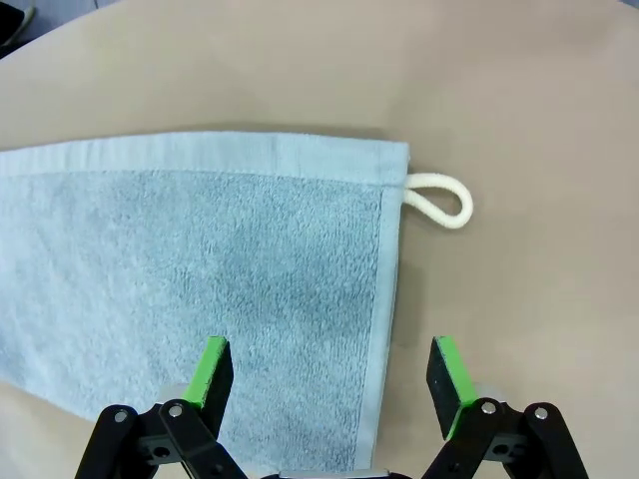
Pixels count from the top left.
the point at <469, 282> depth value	6 in
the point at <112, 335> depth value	7 in
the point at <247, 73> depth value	6 in
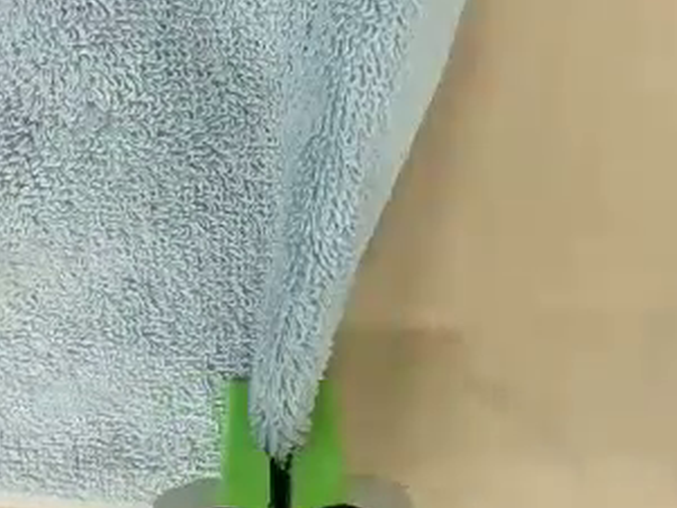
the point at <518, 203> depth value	6 in
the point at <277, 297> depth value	6 in
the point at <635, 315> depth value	6 in
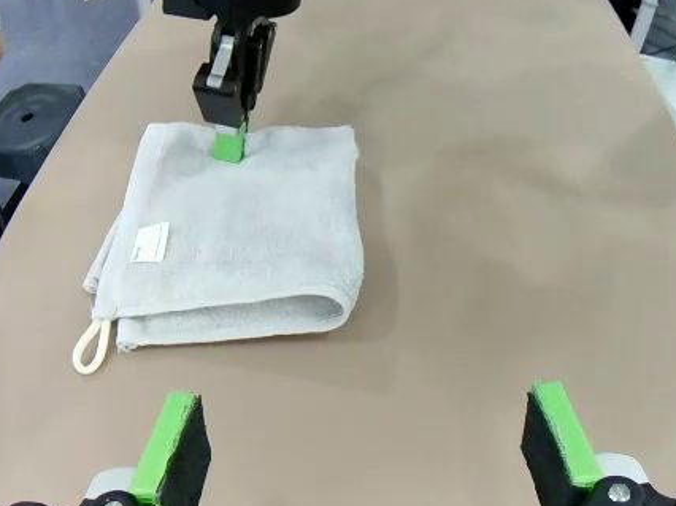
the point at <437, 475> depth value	12 in
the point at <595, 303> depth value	15 in
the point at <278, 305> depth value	15 in
